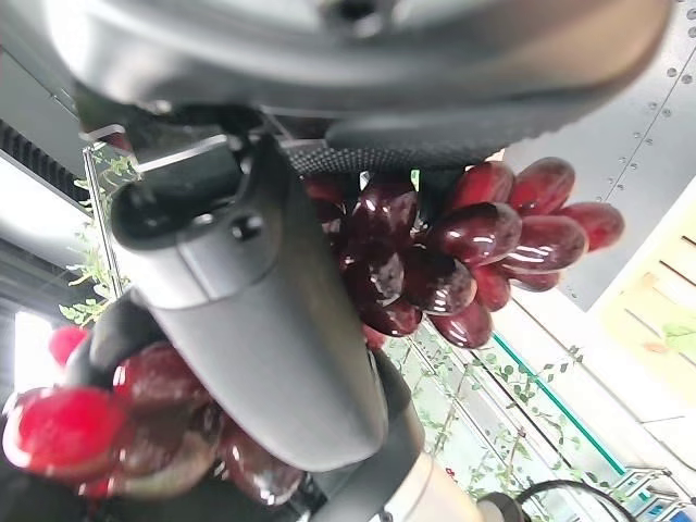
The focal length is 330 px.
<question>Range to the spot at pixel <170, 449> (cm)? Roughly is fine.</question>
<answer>11 centimetres.</answer>
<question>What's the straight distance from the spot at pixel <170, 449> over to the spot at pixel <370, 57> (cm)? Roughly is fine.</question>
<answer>12 centimetres.</answer>
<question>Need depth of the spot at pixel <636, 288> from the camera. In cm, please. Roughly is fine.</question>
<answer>57 centimetres.</answer>
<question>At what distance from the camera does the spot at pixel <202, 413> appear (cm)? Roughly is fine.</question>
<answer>11 centimetres.</answer>
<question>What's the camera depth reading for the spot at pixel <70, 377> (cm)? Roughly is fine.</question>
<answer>10 centimetres.</answer>
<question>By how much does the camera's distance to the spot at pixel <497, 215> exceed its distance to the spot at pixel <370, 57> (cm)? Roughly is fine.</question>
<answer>6 centimetres.</answer>
